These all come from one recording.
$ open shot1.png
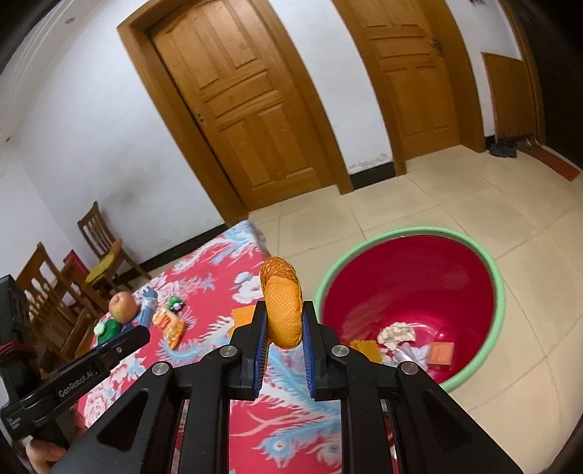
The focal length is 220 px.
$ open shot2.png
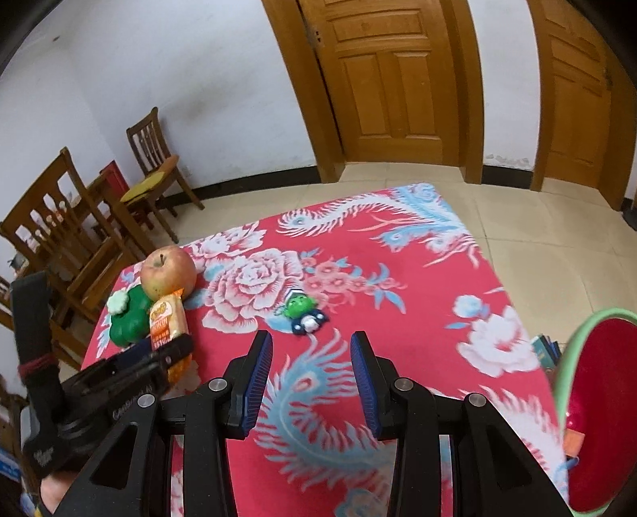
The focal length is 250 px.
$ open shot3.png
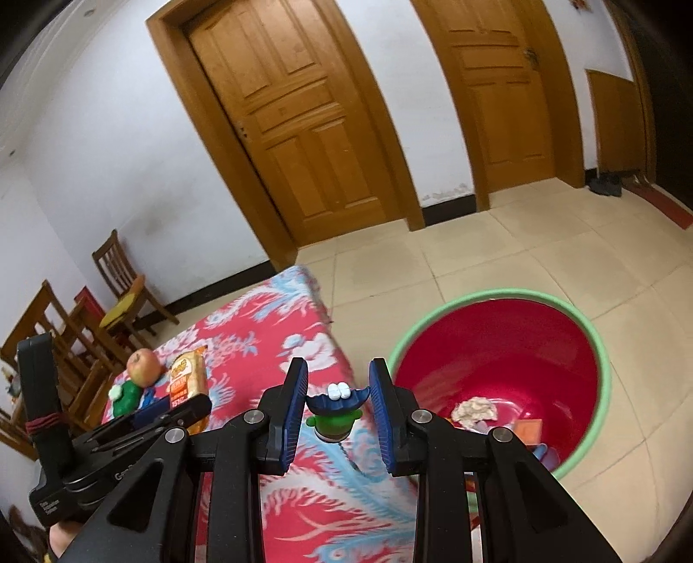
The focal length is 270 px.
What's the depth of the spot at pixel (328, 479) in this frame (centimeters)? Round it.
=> 18 cm.
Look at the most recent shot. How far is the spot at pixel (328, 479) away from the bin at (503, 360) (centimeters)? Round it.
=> 31 cm.
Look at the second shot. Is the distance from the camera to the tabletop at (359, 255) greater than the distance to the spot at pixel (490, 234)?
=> No.
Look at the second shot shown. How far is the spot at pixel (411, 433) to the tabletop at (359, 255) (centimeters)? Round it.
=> 20 cm.
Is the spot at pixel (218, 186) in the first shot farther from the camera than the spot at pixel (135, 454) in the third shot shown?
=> Yes.
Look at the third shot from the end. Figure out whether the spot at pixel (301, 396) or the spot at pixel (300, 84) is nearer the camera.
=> The spot at pixel (301, 396).
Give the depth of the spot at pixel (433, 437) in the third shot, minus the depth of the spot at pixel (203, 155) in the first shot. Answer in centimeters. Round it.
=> -141 cm.
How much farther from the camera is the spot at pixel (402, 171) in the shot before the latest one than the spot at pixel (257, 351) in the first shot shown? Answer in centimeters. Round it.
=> 134 cm.
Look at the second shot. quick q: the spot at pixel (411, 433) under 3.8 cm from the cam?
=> No.
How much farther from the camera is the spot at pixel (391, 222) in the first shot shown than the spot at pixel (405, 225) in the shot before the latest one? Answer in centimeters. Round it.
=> 87 cm.
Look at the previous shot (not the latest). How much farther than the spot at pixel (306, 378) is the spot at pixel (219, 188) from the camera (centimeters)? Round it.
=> 162 cm.
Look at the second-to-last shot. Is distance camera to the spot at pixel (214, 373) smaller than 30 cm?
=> Yes.
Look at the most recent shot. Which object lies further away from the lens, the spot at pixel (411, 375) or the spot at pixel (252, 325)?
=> The spot at pixel (252, 325).
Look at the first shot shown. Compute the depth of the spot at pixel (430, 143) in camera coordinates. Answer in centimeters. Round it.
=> 145 cm.
